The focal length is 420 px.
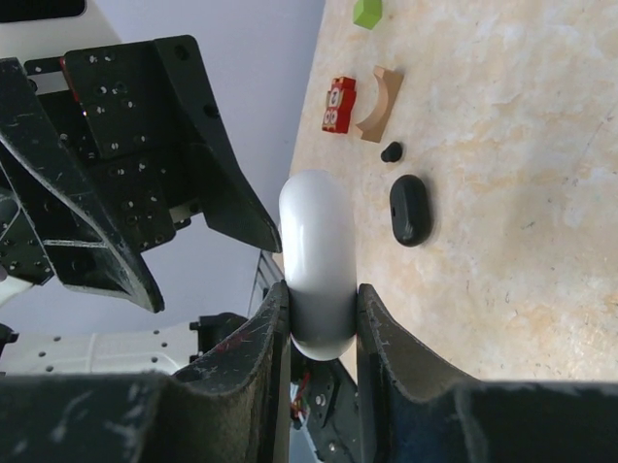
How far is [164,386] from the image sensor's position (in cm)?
4.0

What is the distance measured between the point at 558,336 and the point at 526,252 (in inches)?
2.23

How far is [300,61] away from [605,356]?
0.672m

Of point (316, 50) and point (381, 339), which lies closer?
point (381, 339)

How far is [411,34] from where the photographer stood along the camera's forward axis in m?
0.426

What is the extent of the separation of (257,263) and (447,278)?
56.3cm

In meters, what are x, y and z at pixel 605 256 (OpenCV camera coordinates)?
(0.164, 0.014, 0.219)

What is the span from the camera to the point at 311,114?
676 mm

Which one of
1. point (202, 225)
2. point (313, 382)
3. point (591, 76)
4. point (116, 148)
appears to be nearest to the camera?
point (116, 148)

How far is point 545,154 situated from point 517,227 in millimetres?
51

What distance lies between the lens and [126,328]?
2.638ft

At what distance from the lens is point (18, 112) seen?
175 mm

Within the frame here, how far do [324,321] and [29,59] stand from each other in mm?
183

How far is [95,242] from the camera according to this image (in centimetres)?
17.8

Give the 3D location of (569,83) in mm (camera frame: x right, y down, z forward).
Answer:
(164, -93, 251)

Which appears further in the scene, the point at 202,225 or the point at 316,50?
the point at 202,225

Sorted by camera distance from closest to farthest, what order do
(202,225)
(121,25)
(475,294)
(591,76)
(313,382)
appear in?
(591,76) < (475,294) < (313,382) < (121,25) < (202,225)

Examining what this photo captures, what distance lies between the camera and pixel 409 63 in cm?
42.5

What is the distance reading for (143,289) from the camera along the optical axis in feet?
0.513

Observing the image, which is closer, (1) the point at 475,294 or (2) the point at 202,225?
(1) the point at 475,294

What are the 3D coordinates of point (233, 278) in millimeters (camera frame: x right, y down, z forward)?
(-148, 93, 850)

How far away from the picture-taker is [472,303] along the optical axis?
309mm

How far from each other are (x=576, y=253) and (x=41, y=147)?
275 millimetres
